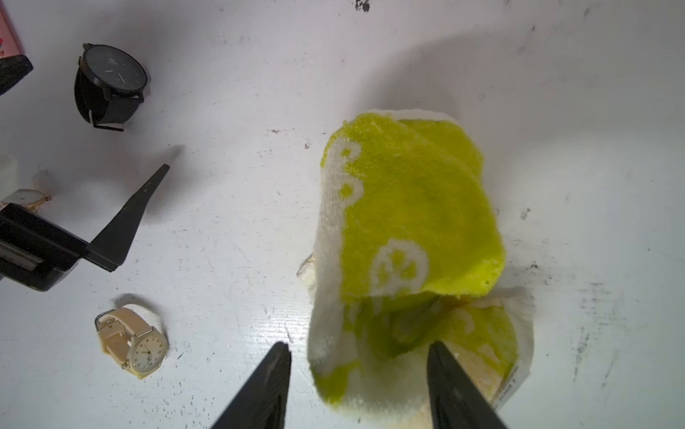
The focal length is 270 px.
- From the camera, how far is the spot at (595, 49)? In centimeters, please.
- Approx. 15.2 centimeters
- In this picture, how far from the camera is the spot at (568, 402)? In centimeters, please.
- Approx. 18.7 centimeters
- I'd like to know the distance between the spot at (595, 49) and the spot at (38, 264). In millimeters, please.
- Approx. 374 millimeters
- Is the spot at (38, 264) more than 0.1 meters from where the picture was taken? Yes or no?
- Yes
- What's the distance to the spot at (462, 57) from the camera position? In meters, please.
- Approx. 0.173 meters
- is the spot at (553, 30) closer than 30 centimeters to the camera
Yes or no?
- Yes
